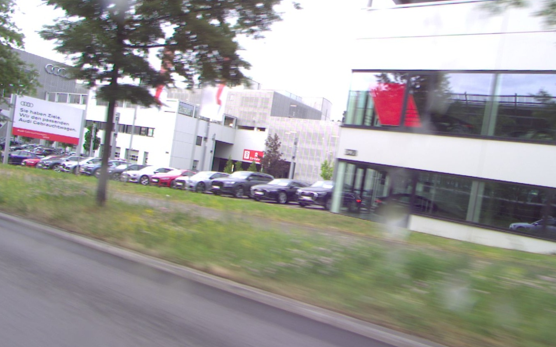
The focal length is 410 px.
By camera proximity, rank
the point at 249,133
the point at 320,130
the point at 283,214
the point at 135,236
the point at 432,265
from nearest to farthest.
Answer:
1. the point at 432,265
2. the point at 135,236
3. the point at 283,214
4. the point at 320,130
5. the point at 249,133

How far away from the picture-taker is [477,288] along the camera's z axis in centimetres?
532

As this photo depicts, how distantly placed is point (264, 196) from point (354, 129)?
644 centimetres

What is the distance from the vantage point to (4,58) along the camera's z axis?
20.0 m

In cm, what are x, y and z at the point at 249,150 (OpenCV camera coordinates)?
(-531, -427, 7982)

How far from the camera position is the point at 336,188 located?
1888 centimetres

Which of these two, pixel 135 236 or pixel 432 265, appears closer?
pixel 432 265

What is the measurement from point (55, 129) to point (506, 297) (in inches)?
1749

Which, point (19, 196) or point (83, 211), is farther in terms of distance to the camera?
point (19, 196)

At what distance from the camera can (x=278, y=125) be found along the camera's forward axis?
75941mm

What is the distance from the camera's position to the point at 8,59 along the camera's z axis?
65.6 feet

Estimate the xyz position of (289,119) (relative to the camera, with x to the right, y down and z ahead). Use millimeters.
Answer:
(2174, -9386, 74328)

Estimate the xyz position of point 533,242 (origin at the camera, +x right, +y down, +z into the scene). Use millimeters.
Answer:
(9181, 2372, 13605)

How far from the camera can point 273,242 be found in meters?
7.38

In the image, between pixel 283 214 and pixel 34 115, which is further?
pixel 34 115

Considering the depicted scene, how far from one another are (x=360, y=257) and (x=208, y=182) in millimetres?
20700

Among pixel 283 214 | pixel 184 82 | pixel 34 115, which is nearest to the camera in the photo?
pixel 184 82

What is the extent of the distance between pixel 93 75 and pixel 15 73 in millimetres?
11080

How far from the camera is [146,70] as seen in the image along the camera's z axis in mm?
10679

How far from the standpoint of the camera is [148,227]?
8884 millimetres

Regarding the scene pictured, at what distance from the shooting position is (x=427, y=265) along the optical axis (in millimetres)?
5943

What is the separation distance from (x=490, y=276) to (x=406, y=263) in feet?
4.10

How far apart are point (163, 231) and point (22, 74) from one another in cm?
1515
